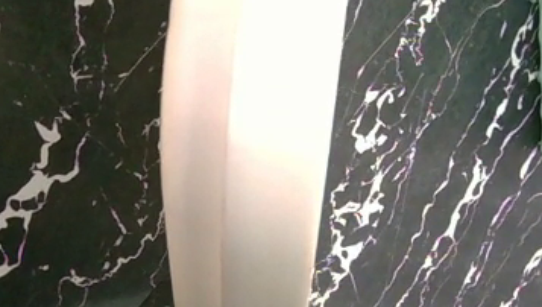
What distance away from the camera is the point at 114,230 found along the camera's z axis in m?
0.322

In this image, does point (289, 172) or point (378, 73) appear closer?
point (289, 172)

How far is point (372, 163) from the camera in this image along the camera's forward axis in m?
0.410

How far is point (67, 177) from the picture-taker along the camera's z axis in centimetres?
29.5

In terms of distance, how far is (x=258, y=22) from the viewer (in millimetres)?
89

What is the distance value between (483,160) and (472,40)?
102 mm

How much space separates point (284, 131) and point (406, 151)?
1.125ft

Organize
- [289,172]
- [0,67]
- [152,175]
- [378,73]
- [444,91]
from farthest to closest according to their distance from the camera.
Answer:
[444,91], [378,73], [152,175], [0,67], [289,172]

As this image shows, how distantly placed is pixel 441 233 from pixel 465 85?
0.119 m

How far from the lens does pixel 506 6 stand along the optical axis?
418 millimetres

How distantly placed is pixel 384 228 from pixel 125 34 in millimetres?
238

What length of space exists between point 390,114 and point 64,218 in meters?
0.202

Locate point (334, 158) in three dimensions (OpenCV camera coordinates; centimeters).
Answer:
(3.7, 0.4, 38.9)

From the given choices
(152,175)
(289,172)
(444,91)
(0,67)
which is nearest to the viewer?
(289,172)

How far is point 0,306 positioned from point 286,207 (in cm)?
25.6

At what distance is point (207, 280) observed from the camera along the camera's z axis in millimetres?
100

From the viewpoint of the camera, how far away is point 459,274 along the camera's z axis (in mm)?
530

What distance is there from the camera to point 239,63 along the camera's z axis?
0.293 feet

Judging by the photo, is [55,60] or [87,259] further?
[87,259]

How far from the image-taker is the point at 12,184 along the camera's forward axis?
28.1cm

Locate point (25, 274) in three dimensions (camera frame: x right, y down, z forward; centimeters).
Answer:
(-11.7, 5.7, 30.3)

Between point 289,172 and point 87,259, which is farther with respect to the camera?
point 87,259

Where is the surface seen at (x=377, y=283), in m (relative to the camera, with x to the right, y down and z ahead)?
(0.076, 0.094, 0.471)
